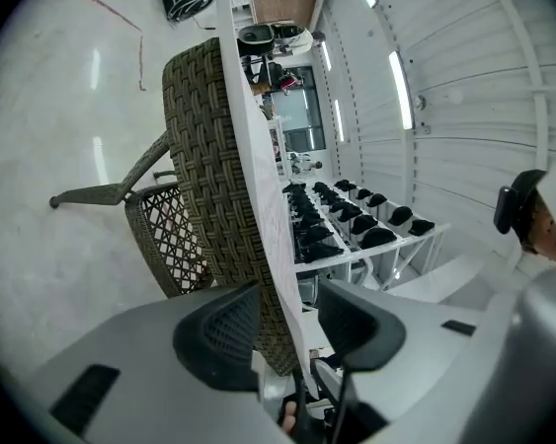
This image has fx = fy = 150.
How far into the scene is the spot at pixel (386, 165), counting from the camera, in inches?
I'd say 105.6 in.
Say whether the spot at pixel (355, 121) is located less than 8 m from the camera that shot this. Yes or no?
yes
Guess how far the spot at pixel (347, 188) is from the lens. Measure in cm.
226.7 cm, roughly.
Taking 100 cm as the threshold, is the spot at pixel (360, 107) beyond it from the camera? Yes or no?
yes
